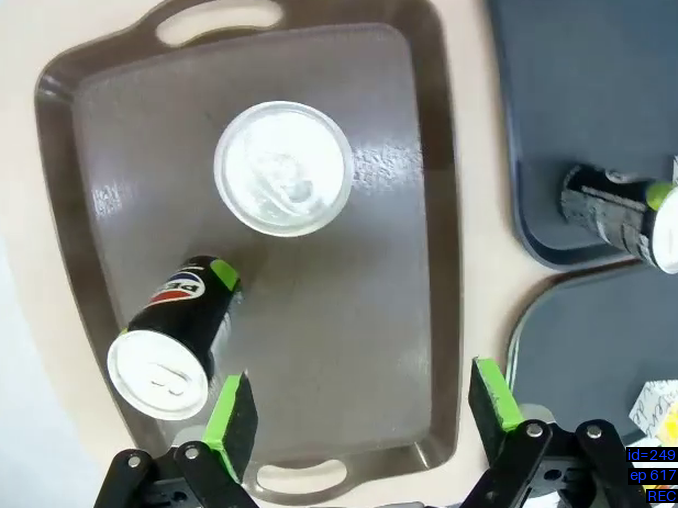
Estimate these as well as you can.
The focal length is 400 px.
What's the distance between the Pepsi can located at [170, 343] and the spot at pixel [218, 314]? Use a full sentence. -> The actual distance between the Pepsi can located at [170, 343] and the spot at pixel [218, 314] is close to 47 millimetres.
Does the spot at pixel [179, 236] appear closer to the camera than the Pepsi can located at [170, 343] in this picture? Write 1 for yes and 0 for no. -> 0
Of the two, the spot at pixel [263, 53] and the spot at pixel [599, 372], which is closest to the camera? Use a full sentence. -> Comparing how far the spot at pixel [263, 53] and the spot at pixel [599, 372] are from the camera, the nearer is the spot at pixel [263, 53].
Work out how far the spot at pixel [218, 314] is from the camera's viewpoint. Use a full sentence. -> Relative to the camera, the spot at pixel [218, 314] sits at a depth of 212 millimetres.
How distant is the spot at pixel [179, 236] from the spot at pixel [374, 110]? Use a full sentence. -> The Euclidean distance from the spot at pixel [374, 110] to the spot at pixel [179, 236] measures 162 millimetres.
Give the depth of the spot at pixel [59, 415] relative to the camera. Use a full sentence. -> The z-distance from the camera to the spot at pixel [59, 415] is 317 millimetres.
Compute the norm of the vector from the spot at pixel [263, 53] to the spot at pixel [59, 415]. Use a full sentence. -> A straight line from the spot at pixel [263, 53] to the spot at pixel [59, 415] would be 392 millimetres long.
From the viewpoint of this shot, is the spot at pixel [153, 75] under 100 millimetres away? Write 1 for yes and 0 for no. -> 0
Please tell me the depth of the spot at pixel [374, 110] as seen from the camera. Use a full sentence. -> Looking through the camera, the spot at pixel [374, 110] is about 256 millimetres away.
